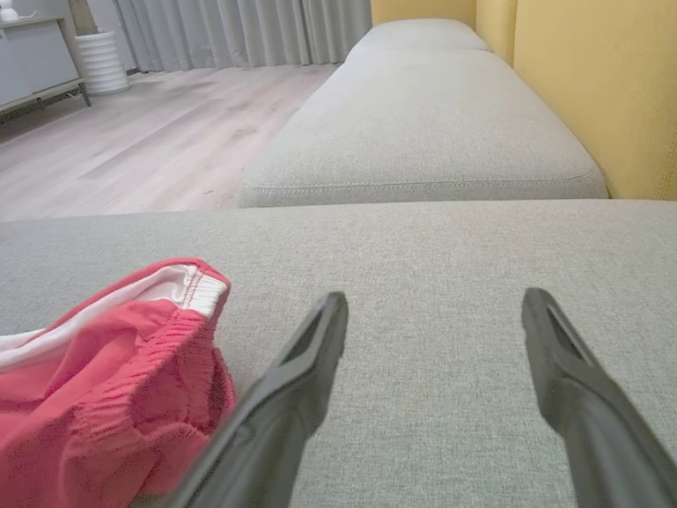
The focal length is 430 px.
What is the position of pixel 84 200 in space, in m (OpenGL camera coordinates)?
(-0.837, 0.178, -1.645)

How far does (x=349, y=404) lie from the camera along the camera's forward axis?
23.5 cm

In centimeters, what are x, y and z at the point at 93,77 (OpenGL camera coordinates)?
(-156.1, 114.1, -317.3)

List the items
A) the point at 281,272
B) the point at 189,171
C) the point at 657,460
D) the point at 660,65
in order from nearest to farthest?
the point at 657,460
the point at 281,272
the point at 660,65
the point at 189,171

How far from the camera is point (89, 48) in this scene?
308.4 cm

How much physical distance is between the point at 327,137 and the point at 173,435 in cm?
58.0

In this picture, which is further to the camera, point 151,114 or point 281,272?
point 151,114

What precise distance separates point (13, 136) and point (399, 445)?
295.3 centimetres

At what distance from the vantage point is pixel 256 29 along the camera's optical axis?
3.66 m

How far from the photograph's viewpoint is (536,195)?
57.1 cm

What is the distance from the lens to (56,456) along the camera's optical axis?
182 mm

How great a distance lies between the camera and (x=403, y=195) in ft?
1.99

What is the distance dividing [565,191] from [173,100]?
2785 mm

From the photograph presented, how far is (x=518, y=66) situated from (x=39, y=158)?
2.01 meters

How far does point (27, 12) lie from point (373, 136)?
317.0cm

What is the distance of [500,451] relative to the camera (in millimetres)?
198

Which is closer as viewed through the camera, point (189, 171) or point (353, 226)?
point (353, 226)

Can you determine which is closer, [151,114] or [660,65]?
[660,65]

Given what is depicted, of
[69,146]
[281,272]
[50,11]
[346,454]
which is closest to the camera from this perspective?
[346,454]

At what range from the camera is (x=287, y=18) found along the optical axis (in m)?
3.56

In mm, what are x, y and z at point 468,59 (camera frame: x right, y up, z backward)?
(372, 563, -1216)

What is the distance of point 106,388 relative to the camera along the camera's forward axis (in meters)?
0.20

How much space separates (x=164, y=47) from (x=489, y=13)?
2979 mm
